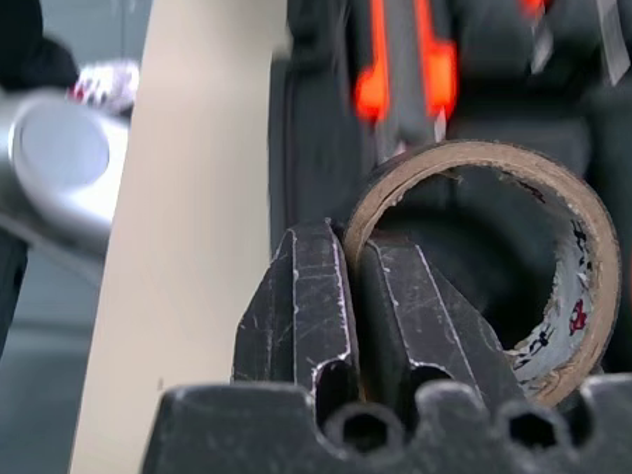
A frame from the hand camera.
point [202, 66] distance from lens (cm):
18.8
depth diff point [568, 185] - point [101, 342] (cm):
-6.3
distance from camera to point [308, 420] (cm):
5.3
